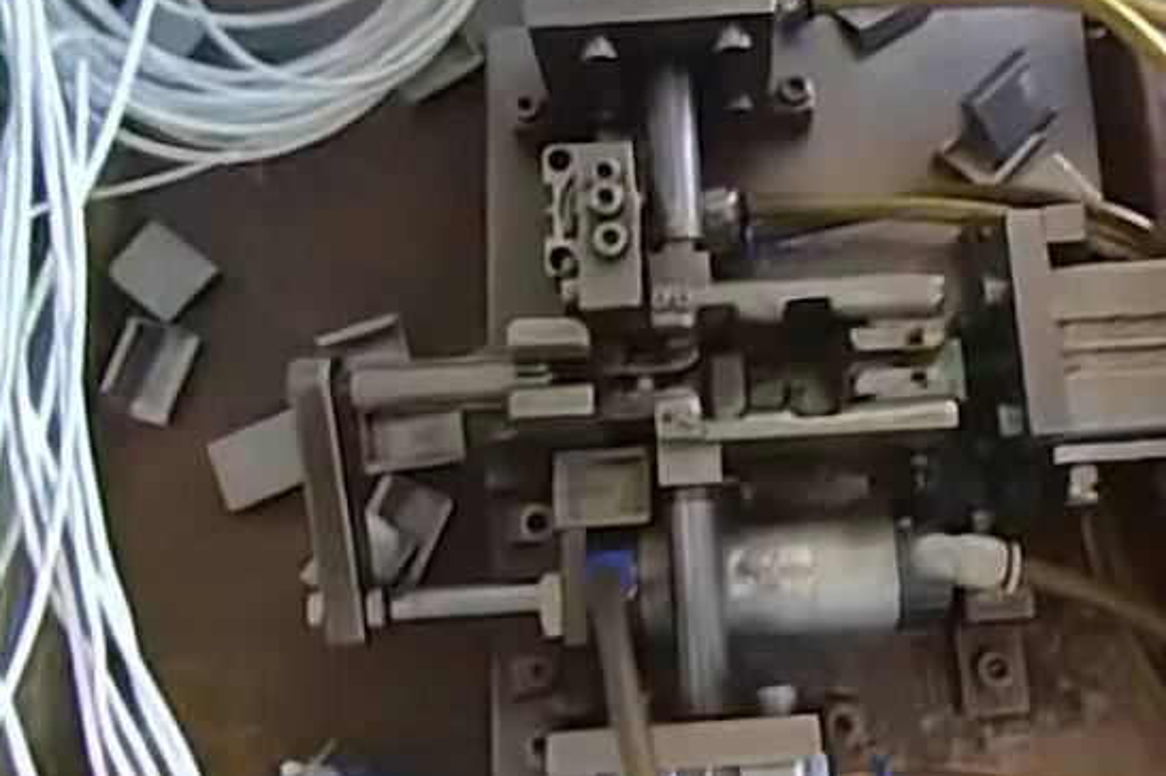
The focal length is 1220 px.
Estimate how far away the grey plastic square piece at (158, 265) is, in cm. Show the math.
Edge pixels: (126, 243), (195, 302)
True size ≈ 3.1 cm
Apparent size = √((195 − 126)² + (302 − 243)²) = 91 px
Distance = focal length × true size ÷ apparent size = 1220 × 3.1 ÷ 91 = 41.6 cm
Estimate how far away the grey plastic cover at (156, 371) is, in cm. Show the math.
Edge pixels: (170, 324), (131, 420)
True size ≈ 3.6 cm
Apparent size = √((170 − 131)² + (420 − 324)²) = 104 px
Distance = focal length × true size ÷ apparent size = 1220 × 3.6 ÷ 104 = 42.2 cm
